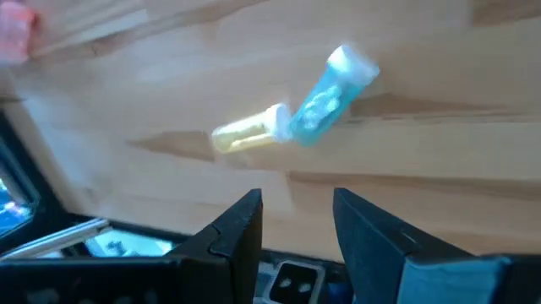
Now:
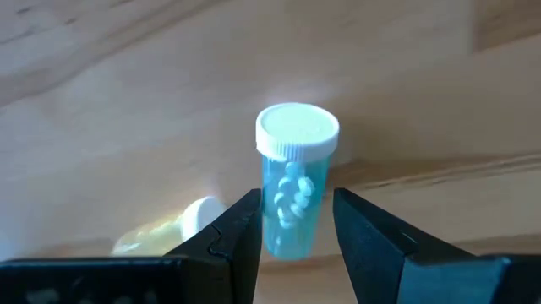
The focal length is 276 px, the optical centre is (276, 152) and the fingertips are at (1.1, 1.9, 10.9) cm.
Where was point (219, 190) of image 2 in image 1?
[289, 100]
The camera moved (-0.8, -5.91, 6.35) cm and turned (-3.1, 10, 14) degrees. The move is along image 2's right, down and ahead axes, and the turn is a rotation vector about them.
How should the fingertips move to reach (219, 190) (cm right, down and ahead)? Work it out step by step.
In image 1: (289, 100)
Lens distortion: small
With the camera's turn undone = (289, 100) rotated by (3.1, -10, -14) degrees = (226, 88)
Disparity in y = 88 - 190 = -102 px
Pixels from centre = 88 - 152 = -64 px
Depth = (focal length · move down - pixels from centre · move ahead) / disparity = (276 · (-5.91) - (-64) · 6.35) / (-102) = (-1631.16 - (-406.4)) / (-102) = -1224.76 / (-102) = 12.0 cm
Right of the camera = (x - centre x) · depth / focal length = (219 - 276) · 12.0 / 276 = -2.5 cm
Down from the camera = (y - centre y) · depth / focal length = (190 - 152) · 12.0 / 276 = 1.7 cm
Offset = (right, down, depth) - fingertips = (-2.5, 1.7, 12.0) - (1.1, 1.9, 10.9) = (-3.6, -0.2, 1.1) cm
If I closed now, would that point be between the fingertips? maybe
